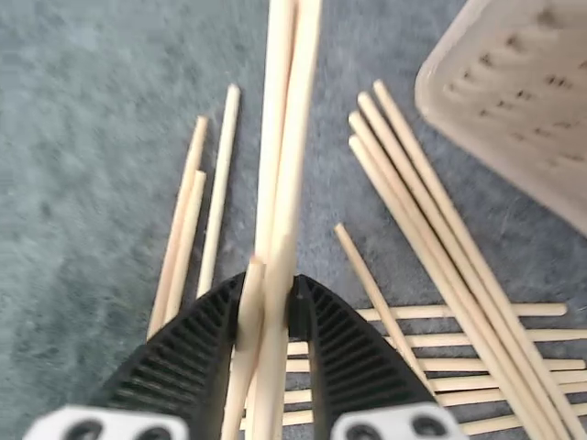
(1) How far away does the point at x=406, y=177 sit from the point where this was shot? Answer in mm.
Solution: 198 mm.
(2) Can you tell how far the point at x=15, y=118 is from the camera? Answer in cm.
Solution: 21.1 cm.
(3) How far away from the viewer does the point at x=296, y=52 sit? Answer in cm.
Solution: 12.4 cm.
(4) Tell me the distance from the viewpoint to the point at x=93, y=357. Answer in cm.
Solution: 21.6 cm.
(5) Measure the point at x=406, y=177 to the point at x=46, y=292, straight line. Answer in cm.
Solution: 19.2 cm.
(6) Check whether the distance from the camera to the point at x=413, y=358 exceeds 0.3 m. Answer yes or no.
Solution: No.
